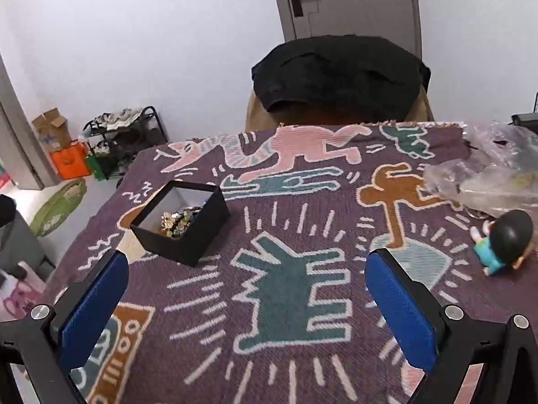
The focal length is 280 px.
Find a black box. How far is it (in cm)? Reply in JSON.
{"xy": [176, 196], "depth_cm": 47.2}
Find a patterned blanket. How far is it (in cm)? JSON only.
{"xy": [265, 347], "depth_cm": 26.1}
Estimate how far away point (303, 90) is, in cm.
70.6
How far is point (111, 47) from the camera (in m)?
1.780
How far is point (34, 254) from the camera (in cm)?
129.0
